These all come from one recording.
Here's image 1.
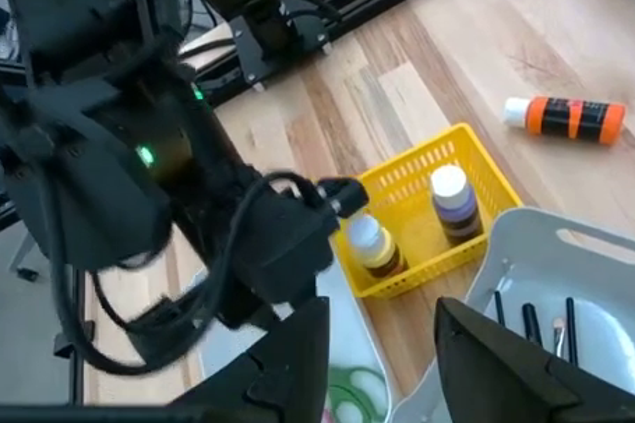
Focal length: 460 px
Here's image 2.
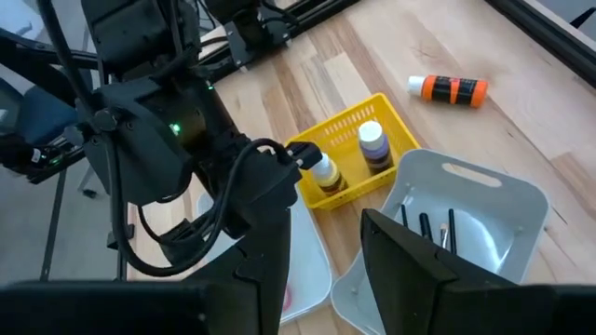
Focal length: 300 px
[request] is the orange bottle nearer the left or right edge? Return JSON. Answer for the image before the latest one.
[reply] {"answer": "right"}
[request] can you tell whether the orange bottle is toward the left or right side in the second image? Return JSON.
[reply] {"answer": "right"}
